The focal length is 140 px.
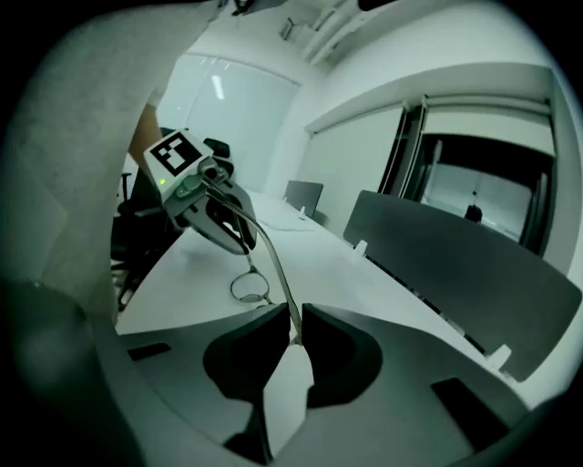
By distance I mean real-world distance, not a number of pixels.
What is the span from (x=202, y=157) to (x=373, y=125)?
1.171 metres

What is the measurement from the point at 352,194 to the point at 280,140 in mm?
1311

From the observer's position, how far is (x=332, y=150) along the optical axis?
119.2 centimetres

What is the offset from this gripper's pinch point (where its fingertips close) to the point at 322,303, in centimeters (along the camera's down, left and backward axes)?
(6.4, -5.6, -11.1)

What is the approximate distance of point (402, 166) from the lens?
660 mm

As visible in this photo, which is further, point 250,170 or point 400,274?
point 250,170

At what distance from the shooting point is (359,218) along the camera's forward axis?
1.841 feet

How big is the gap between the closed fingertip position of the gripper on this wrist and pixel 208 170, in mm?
188

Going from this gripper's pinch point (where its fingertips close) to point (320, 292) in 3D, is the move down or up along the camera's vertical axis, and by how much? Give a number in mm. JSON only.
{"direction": "down", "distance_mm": 55}

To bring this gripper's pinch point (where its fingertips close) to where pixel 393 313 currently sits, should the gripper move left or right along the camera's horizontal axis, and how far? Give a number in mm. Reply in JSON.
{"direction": "right", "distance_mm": 219}

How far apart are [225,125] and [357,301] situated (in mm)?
2081

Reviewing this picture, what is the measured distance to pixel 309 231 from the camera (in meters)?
0.635

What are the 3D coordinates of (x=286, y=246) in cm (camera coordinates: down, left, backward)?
(3.5, 2.2, -39.2)

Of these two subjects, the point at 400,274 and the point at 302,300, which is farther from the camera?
the point at 400,274

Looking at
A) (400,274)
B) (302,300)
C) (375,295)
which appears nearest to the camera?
(302,300)

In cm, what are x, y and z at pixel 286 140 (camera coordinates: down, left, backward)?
(-125.3, 10.0, -160.6)

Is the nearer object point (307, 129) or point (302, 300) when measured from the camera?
point (302, 300)

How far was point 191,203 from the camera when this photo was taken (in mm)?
162

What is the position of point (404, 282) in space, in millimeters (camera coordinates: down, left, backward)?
(147, -339, -345)

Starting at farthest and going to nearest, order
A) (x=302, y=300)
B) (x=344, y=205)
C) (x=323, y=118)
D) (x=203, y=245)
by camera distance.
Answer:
(x=323, y=118), (x=344, y=205), (x=203, y=245), (x=302, y=300)

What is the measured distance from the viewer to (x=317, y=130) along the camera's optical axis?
4.975ft

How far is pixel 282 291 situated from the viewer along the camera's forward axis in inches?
8.51

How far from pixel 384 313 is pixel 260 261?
0.280 metres

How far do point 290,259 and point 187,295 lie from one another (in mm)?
225

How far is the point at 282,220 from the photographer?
25.75 inches

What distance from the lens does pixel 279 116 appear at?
4.794ft

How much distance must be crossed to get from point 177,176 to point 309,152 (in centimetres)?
184.5
